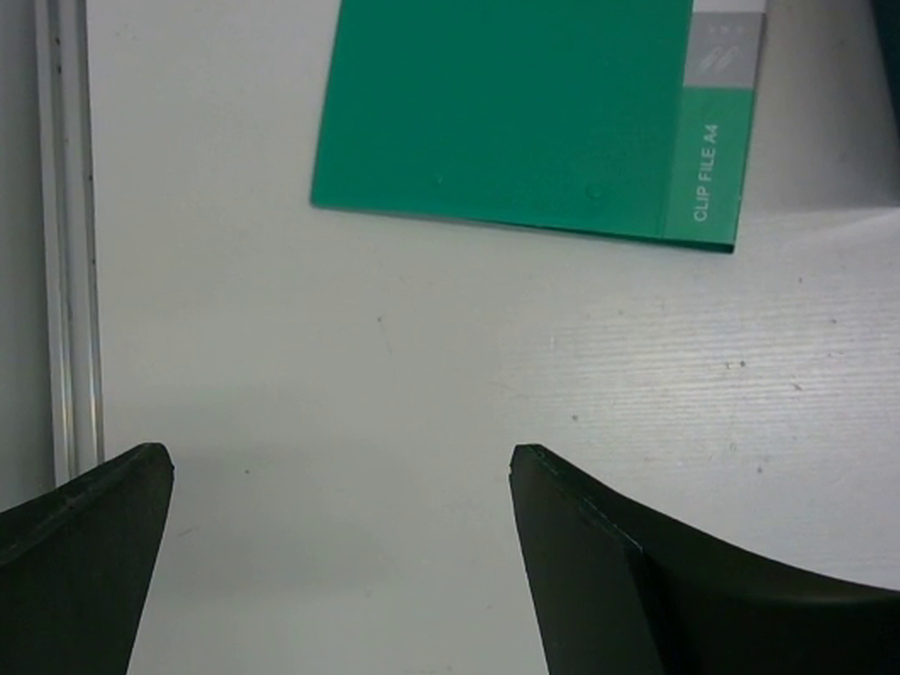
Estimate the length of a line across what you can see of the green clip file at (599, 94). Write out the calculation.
True size ≈ 23.5 cm
Endpoints: (332, 66), (753, 111)
Size in the image = sqrt((753 - 332)^2 + (111 - 66)^2) = 423 px
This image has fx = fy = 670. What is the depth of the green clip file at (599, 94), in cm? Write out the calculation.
Depth = focal length * true size / size in the image = 670 * 23.5 / 423 = 37.2 cm
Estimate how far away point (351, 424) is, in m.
0.388
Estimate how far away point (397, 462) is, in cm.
38.3
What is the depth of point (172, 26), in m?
0.412
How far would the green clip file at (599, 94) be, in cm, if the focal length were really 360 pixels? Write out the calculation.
Depth = focal length * true size / size in the image = 360 * 23.5 / 423 = 20.0 cm
